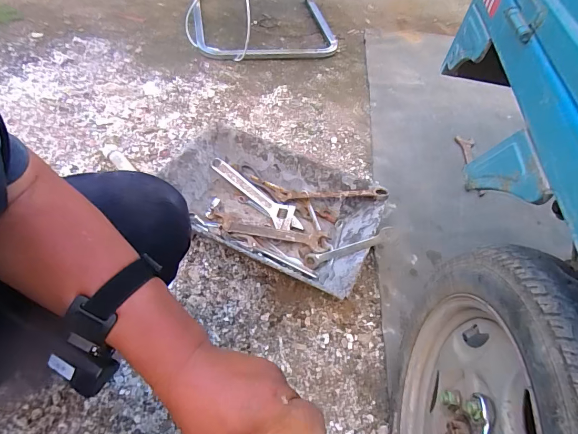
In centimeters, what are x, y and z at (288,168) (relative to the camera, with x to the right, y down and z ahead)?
(-0.1, -12.0, 88.3)

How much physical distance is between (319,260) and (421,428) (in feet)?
1.178

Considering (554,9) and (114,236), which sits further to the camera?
(554,9)

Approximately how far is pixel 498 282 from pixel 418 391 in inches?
10.75

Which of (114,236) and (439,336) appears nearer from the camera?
(114,236)

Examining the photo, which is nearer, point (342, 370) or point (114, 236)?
point (114, 236)

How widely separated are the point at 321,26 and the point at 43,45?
3.435 ft

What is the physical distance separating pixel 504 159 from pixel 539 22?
14.0 cm

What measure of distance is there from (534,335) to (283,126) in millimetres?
923

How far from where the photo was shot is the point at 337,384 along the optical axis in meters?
0.654

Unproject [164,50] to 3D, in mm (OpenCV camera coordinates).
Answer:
(-474, -633, 1356)

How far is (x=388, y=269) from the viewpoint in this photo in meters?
0.811

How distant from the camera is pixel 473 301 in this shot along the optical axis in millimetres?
427

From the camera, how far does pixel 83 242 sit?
0.291 meters

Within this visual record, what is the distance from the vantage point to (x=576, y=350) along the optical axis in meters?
0.263

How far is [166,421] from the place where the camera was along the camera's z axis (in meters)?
0.593

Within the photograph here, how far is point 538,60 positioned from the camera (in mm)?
365

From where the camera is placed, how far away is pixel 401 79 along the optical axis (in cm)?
127.4

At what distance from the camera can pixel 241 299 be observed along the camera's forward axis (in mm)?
744

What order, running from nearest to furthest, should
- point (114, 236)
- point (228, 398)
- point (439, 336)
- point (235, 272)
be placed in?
1. point (228, 398)
2. point (114, 236)
3. point (439, 336)
4. point (235, 272)

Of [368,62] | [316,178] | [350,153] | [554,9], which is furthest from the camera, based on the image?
[368,62]

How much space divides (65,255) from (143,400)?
0.442 metres

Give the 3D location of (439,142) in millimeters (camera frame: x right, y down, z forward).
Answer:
(454, -223, 1080)
